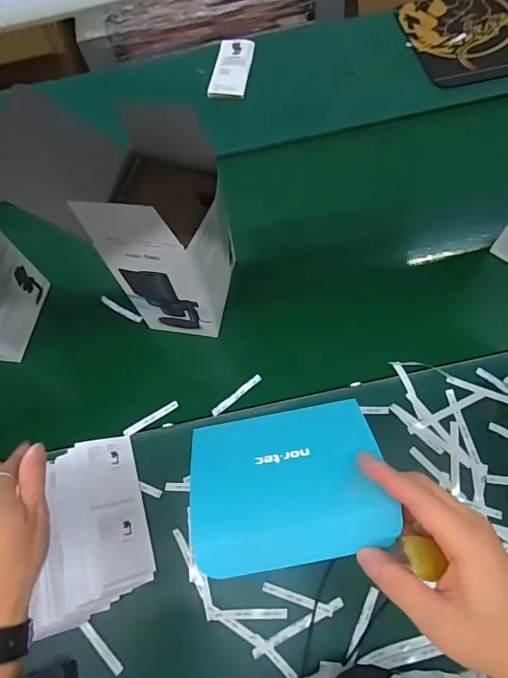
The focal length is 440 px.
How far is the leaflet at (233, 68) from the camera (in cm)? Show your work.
Edges: (239, 38), (225, 97)
Actual size ≈ 13.0 cm
Apparent size = √((239 − 225)² + (97 − 38)²) = 61 px
Depth = focal length × actual size ÷ apparent size = 440 × 13.0 ÷ 61 = 93.8 cm
